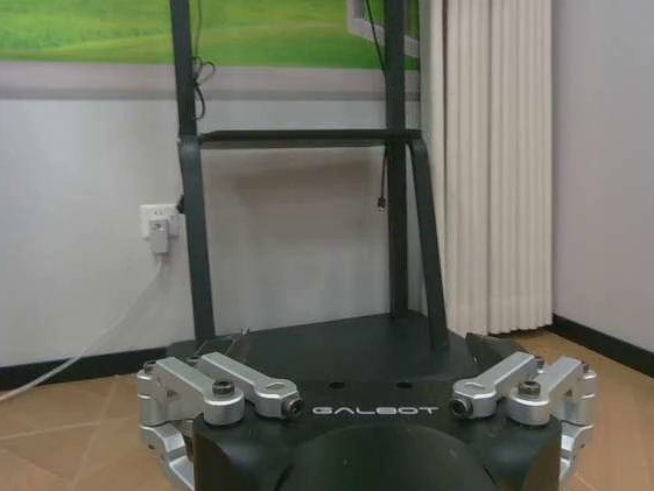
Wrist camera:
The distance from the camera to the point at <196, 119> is 102.7 centimetres.
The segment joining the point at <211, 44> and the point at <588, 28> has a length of 97.1 centimetres.
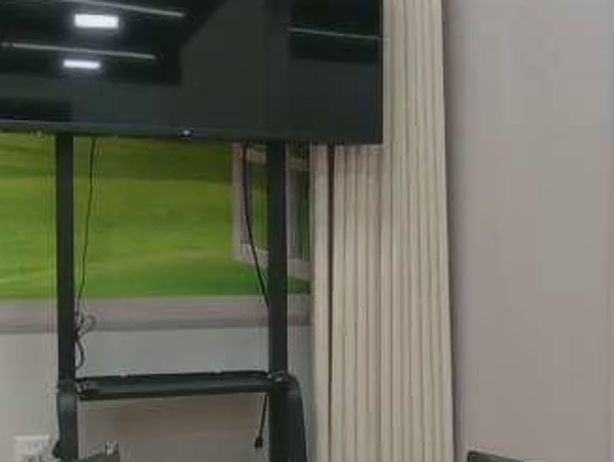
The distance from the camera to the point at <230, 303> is 193.0 centimetres.
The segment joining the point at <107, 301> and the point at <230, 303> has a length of 31.7 centimetres.
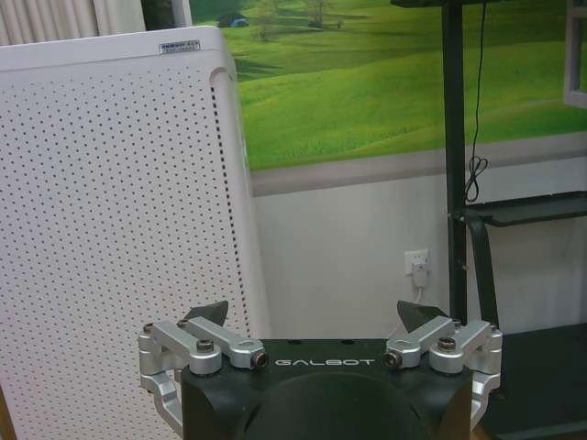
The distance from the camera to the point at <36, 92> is 63.4 centimetres.
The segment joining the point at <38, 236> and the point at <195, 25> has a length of 76.6 centimetres.
